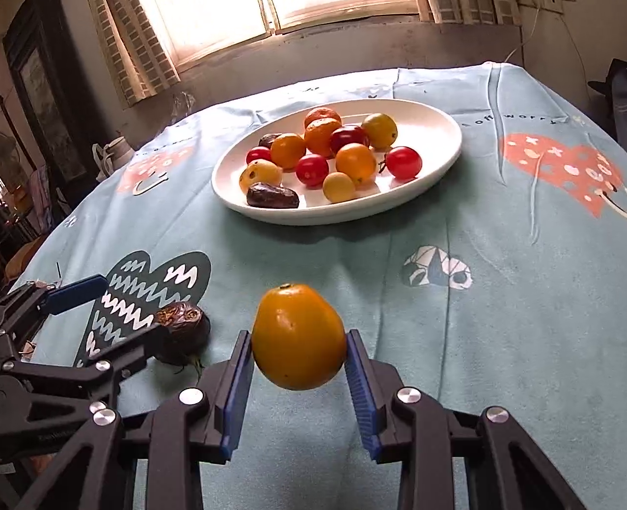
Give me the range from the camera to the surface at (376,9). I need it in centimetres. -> Roughly 77.2 cm.
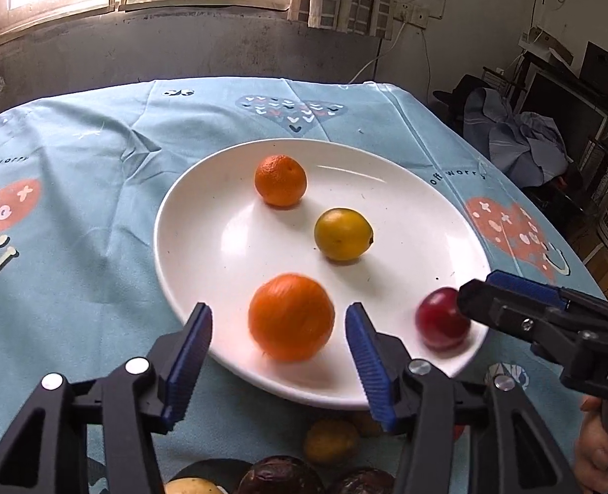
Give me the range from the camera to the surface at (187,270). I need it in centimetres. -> Roughly 18.1 cm.
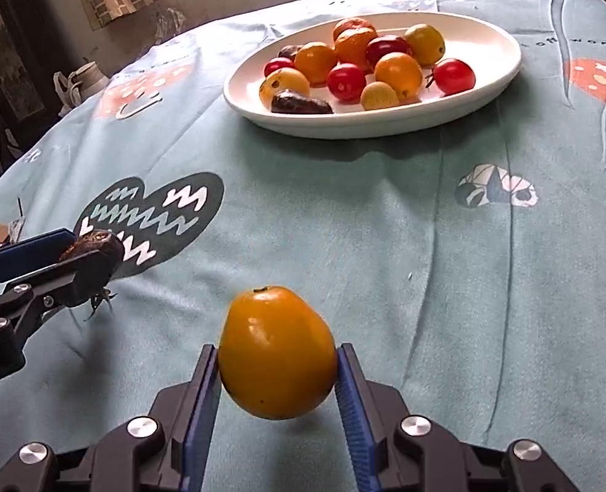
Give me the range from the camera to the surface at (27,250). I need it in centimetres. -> Roughly 17.0 cm.
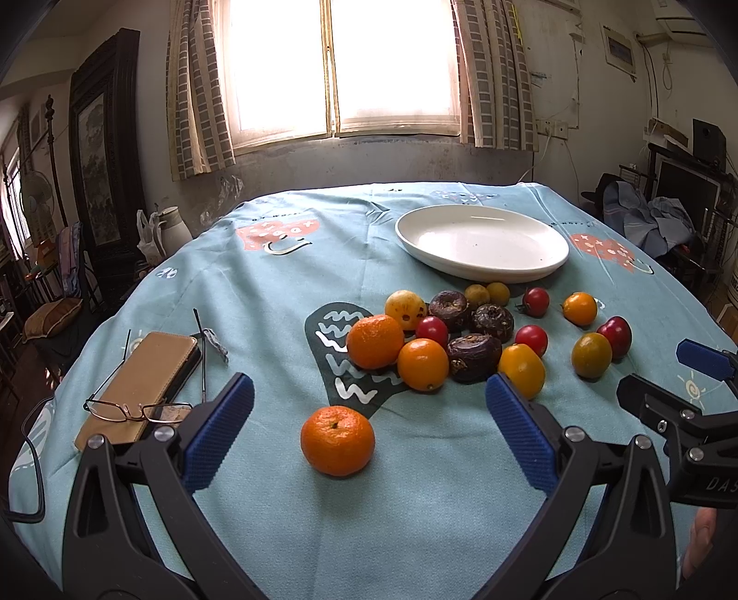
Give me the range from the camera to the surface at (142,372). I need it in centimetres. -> Roughly 20.0 cm.
